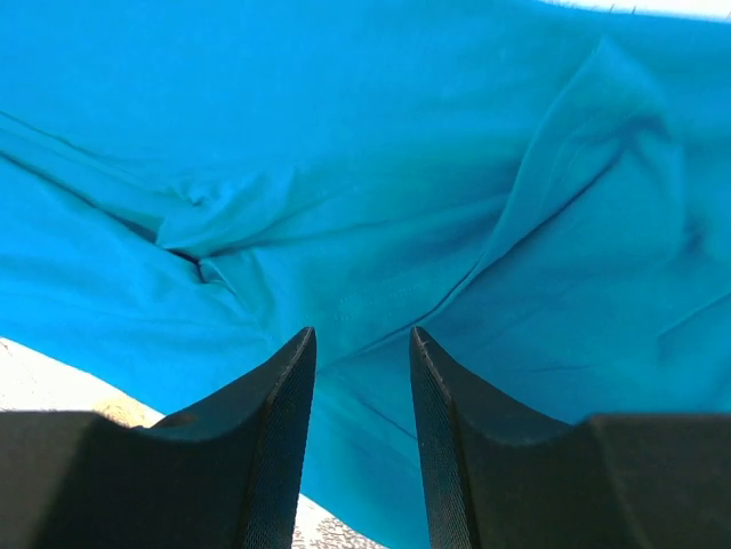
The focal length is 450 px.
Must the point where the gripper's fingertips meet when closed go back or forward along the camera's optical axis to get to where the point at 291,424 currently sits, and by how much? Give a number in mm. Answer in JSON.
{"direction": "back", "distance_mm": 49}

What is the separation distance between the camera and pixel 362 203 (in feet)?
0.60

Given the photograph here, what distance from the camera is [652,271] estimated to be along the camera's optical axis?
0.15 m

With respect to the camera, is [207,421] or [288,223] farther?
[288,223]

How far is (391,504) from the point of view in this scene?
0.646 feet

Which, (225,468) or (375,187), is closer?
(225,468)

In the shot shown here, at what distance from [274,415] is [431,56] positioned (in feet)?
0.48

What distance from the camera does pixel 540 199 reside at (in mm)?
154

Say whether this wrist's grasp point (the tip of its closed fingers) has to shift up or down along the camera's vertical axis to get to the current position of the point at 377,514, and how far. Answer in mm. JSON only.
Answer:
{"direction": "down", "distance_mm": 86}

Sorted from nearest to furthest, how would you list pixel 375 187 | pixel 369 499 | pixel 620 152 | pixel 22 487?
pixel 22 487
pixel 620 152
pixel 375 187
pixel 369 499

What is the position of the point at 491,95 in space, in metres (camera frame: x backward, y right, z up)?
(-0.166, 0.047, 0.068)

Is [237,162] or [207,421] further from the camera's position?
[237,162]

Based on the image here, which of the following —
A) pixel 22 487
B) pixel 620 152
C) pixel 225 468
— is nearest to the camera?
pixel 22 487

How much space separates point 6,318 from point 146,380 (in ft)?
0.32

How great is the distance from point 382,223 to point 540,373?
0.09 metres

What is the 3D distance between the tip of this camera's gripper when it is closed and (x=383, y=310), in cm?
4.0

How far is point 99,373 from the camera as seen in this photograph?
0.774 feet

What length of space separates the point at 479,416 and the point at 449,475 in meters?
0.01

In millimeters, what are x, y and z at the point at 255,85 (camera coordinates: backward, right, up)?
(-191, -47, 83)

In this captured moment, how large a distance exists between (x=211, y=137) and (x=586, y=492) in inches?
7.93

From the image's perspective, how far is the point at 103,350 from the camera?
23.2 centimetres

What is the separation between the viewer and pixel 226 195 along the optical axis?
0.20 metres

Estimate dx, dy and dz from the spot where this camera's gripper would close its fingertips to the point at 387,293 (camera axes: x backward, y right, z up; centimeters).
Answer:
(-3.7, 1.0, 1.3)

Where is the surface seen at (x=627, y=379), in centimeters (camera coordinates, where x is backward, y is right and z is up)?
(-16.4, 9.7, -3.7)

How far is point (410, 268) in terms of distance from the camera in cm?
18.2

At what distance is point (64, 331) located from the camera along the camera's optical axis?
9.37 inches

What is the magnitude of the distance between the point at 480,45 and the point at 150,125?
0.15 meters
